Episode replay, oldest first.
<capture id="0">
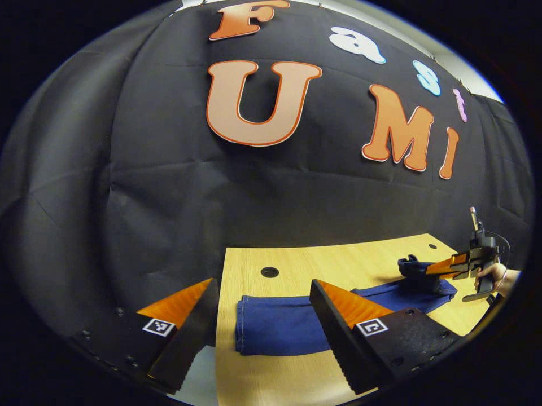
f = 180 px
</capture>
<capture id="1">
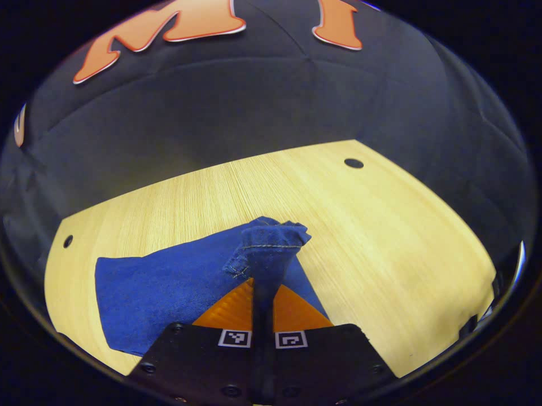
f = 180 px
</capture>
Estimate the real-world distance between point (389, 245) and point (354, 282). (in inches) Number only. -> 3.7
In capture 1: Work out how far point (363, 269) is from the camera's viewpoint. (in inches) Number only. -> 8.1
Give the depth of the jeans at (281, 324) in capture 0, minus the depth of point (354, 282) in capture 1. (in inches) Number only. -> 5.3
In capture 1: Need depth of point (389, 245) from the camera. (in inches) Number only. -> 9.0
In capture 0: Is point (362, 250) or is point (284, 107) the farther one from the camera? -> point (362, 250)
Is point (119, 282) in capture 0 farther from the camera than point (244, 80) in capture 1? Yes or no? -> Yes
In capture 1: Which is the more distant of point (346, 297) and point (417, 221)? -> point (417, 221)
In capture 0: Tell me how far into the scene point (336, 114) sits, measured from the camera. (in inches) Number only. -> 17.9
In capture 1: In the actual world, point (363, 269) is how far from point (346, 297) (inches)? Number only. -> 2.0
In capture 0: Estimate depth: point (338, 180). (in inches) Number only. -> 22.2
